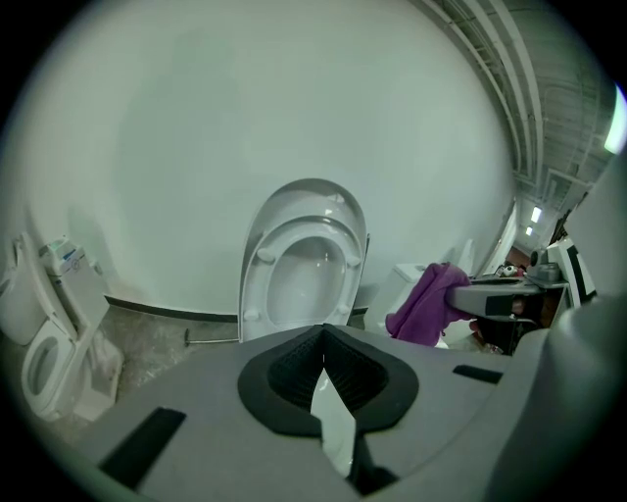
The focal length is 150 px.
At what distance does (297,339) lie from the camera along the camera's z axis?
0.274 ft

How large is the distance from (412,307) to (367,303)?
47.53 inches

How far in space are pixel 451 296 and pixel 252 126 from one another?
0.766 meters

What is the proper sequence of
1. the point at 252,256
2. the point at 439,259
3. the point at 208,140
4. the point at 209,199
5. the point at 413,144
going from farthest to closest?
the point at 439,259 → the point at 413,144 → the point at 209,199 → the point at 208,140 → the point at 252,256

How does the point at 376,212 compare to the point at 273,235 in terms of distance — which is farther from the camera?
the point at 376,212

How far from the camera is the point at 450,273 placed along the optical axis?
139 mm

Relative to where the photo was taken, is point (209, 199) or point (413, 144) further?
point (413, 144)

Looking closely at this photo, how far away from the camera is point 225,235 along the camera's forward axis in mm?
656

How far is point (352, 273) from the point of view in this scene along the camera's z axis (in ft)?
1.702

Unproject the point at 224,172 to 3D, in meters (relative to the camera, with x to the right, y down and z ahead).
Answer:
(-0.396, -0.331, 0.524)

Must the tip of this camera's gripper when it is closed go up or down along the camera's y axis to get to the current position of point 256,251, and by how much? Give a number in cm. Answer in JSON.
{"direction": "up", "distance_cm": 5.1}

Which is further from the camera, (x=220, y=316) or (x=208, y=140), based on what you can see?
(x=220, y=316)

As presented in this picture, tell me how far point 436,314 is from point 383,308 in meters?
0.717

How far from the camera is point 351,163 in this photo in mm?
655

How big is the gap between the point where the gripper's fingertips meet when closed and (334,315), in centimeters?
48.7

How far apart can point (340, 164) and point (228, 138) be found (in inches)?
19.74

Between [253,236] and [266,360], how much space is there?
1.136 feet

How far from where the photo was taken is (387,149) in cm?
66.2

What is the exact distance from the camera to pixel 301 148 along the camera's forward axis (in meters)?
0.566

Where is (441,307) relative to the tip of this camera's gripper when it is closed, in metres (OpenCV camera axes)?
(0.134, 0.013, 0.028)

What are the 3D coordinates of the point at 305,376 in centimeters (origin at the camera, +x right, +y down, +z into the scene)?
(-0.9, 8.2, 7.9)

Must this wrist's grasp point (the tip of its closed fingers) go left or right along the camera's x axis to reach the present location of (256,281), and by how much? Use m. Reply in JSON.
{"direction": "left", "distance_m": 0.177}

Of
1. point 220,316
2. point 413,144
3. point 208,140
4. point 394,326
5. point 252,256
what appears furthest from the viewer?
point 220,316

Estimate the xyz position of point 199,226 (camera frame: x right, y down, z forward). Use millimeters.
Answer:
(-568, -112, 592)

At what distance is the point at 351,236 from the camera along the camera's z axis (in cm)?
48.2

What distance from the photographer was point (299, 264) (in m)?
0.469

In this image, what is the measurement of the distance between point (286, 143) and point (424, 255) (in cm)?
139.1
